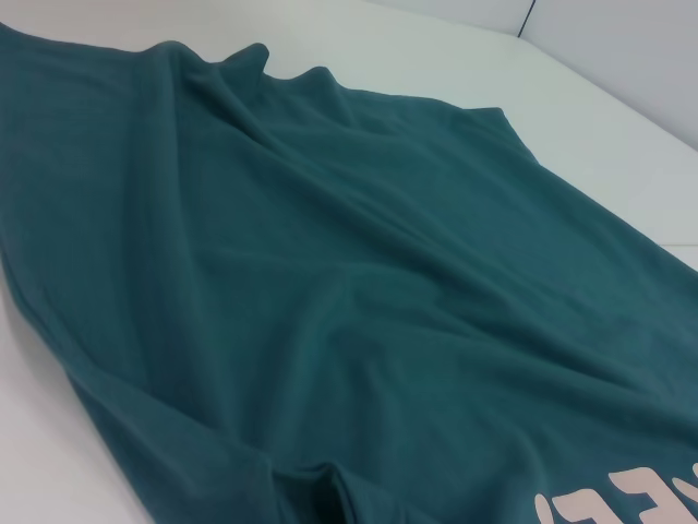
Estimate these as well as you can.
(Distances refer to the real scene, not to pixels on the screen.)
dist the spot at column 513, row 120 to the spot at column 644, row 214:
7.1 in
distant one of the spot at column 45, row 282, the spot at column 513, row 120:
the spot at column 513, row 120
spatial distance the spot at column 45, row 282 to the spot at column 148, row 435:
3.7 in
